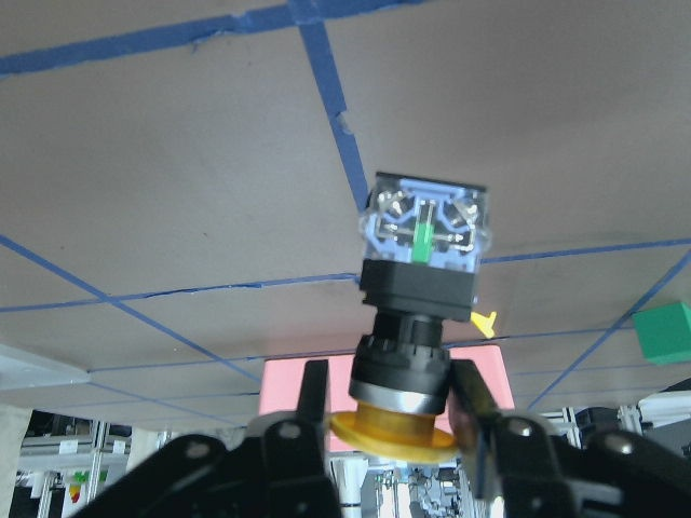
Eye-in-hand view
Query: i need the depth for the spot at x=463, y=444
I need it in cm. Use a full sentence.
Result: In this image, the depth of the spot at x=463, y=444 is roughly 12 cm.
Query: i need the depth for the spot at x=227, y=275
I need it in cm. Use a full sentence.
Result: In this image, the depth of the spot at x=227, y=275 is roughly 39 cm.
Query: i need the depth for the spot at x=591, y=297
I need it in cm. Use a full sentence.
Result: In this image, the depth of the spot at x=591, y=297 is roughly 47 cm.
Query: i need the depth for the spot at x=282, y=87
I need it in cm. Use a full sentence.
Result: In this image, the depth of the spot at x=282, y=87 is roughly 21 cm.
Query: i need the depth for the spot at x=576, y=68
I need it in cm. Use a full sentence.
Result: In this image, the depth of the spot at x=576, y=68 is roughly 21 cm.
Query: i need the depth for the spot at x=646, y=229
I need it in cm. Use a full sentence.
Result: In this image, the depth of the spot at x=646, y=229 is roughly 34 cm.
